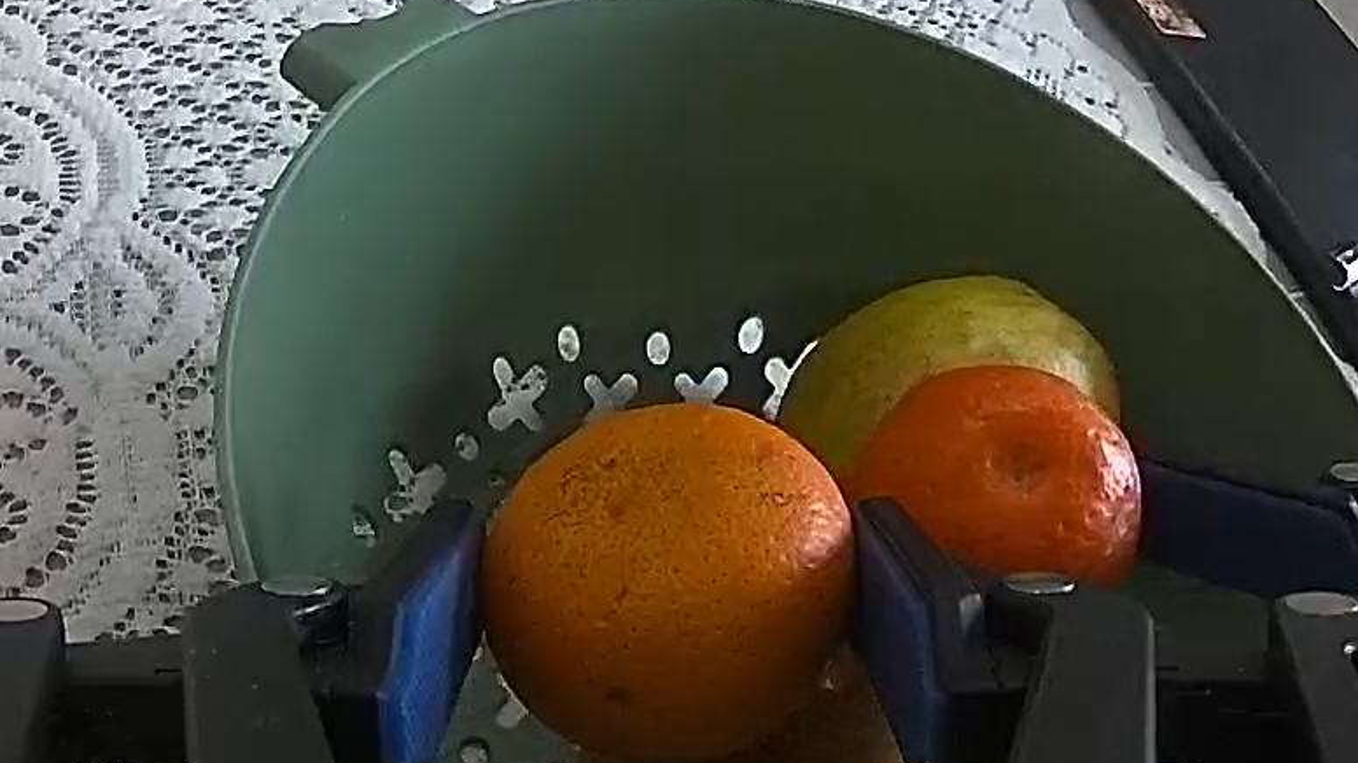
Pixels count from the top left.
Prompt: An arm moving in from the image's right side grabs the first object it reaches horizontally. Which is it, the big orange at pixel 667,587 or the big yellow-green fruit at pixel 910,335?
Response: the big yellow-green fruit

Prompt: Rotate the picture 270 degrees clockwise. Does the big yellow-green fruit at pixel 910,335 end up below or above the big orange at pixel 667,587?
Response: above

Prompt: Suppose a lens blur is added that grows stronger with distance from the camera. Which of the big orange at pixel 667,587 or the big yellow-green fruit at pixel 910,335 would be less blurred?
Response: the big orange

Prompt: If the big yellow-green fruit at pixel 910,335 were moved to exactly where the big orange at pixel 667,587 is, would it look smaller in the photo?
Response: no

